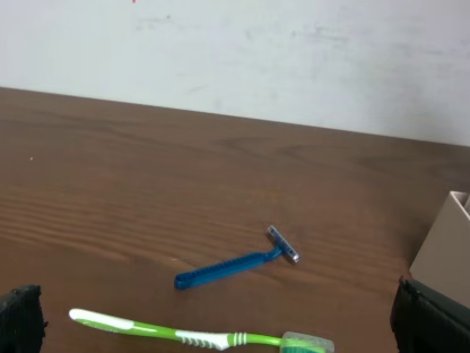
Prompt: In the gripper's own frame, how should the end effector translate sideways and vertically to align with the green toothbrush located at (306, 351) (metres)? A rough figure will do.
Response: right 0.07 metres, down 0.15 metres

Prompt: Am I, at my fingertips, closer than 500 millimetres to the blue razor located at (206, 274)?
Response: yes

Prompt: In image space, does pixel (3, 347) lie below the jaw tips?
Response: yes

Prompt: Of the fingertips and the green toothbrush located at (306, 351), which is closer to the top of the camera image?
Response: the fingertips

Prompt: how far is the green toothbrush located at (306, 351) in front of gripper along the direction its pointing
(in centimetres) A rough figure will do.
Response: around 10 centimetres

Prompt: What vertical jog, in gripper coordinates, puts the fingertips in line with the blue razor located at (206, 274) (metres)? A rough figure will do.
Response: down 0.14 metres

